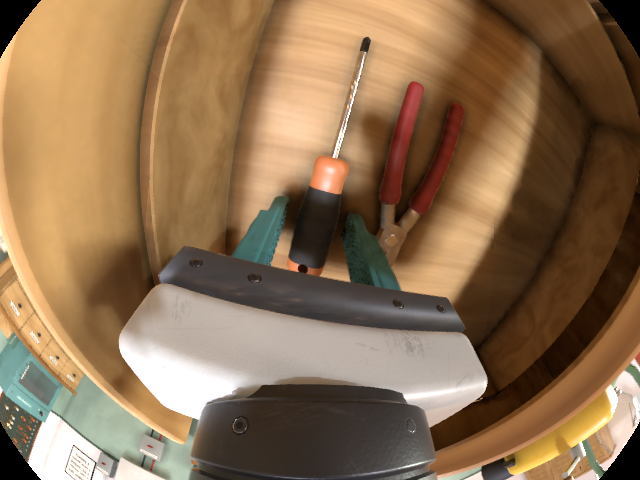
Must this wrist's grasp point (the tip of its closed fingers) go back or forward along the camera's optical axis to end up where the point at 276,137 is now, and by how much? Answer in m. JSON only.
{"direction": "back", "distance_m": 0.027}

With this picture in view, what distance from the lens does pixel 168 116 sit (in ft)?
0.22

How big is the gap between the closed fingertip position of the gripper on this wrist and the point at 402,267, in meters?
0.10

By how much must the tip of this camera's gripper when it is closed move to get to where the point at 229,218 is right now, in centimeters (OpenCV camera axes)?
(-7.9, -0.1, 0.4)

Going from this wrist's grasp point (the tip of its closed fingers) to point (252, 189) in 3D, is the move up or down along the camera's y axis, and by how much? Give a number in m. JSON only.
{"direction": "up", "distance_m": 0.024}

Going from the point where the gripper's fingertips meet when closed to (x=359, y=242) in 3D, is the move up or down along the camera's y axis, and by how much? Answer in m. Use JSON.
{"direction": "down", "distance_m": 0.020}

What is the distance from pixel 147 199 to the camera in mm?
74

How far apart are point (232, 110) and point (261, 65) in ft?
0.15

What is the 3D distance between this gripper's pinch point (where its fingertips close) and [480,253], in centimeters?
19.3

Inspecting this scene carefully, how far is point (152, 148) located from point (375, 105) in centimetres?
15.1

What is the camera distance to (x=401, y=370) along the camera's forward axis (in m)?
0.05

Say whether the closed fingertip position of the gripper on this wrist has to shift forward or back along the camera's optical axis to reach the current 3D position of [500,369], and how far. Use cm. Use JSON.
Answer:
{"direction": "forward", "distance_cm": 5.8}

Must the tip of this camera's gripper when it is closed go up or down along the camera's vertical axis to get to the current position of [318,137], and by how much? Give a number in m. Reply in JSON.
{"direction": "up", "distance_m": 0.060}

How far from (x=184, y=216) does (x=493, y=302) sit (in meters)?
0.38

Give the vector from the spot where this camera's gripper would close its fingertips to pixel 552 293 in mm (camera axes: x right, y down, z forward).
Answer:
(349, 98, 7)

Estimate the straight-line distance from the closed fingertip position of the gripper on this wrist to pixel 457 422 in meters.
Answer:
0.34

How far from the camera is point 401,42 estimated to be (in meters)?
0.12

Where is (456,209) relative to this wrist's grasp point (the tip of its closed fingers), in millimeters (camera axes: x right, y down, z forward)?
(135, -11, 1)

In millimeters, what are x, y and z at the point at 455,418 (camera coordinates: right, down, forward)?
(193, 254, 200)

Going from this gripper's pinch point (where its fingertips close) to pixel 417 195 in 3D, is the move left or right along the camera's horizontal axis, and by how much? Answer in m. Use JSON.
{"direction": "right", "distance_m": 0.084}
